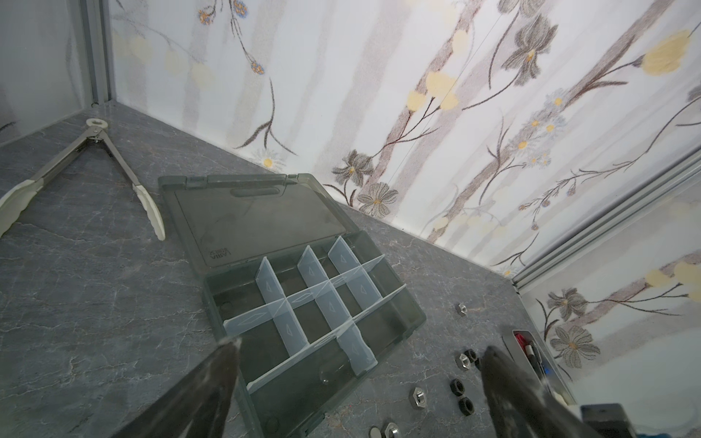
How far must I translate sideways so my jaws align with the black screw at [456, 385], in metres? The lateral move that lines the hand up with the black screw at [456, 385] is 0.169 m to the right.
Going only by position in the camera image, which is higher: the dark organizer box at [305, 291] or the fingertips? The dark organizer box at [305, 291] is higher in the camera image.
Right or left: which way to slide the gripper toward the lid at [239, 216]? To center on the lid at [239, 216], the arm must translate left.
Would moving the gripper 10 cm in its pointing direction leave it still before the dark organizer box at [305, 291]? Yes.
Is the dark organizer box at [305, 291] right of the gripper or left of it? To bring the tool in line with the dark organizer box at [305, 291], nudge it left.
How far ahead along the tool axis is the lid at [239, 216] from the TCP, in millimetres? The along-axis distance from the fingertips to the lid at [239, 216] works out to 321 mm.
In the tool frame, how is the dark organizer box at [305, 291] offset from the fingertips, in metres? In the gripper's frame, the offset from the fingertips to the dark organizer box at [305, 291] is 0.070 m to the left, 0.151 m down and 0.199 m forward.
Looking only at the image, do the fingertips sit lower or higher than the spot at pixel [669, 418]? The fingertips are higher in the image.
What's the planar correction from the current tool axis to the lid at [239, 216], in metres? The alignment correction needed for the lid at [239, 216] in gripper coordinates is 0.202 m to the left and 0.103 m down.
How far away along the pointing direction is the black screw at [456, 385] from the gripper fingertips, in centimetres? Counting only the direction the gripper points, the black screw at [456, 385] is ahead of the jaw tips by 18.7 cm.
